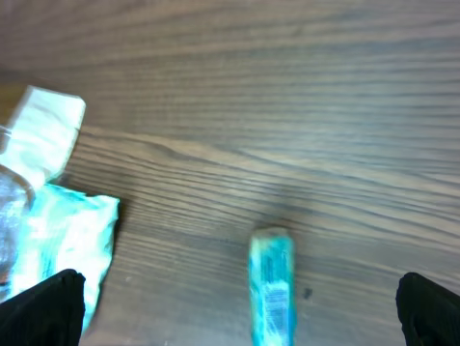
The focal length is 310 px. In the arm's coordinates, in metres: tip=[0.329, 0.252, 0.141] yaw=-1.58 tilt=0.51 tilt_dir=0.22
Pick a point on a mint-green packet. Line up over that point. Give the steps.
Mint-green packet: at (271, 250)
Spot straight below the gripper: (268, 241)
Gap right in the image ≈ 0.001 m
Gap up in the image ≈ -0.005 m
Image right, in the arm's axes = (cos(yaw), sin(yaw)) = (cos(-1.58), sin(-1.58)) = (-0.009, -1.000)
Image up, in the arm's axes = (-sin(yaw), cos(yaw)) = (1.000, -0.009)
Move = gap right × image right + gap up × image up = 0.001 × (-0.009, -1.000) + (-0.005) × (1.000, -0.009) = (-0.005, -0.001) m
Target = tip + move = (0.329, 0.252) + (-0.005, -0.001) = (0.324, 0.251) m
Distance to move = √((-0.005)² + (-0.001)²) = 0.005 m
Lined up to begin with (within 0.02 m)? 0.005 < 0.02, so yes
